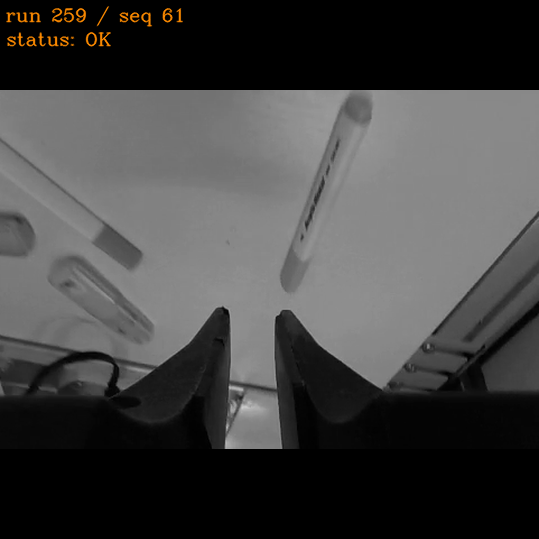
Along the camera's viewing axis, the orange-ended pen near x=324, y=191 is 9.0 in out.
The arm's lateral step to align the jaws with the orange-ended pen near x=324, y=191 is 1.4 in to the right.
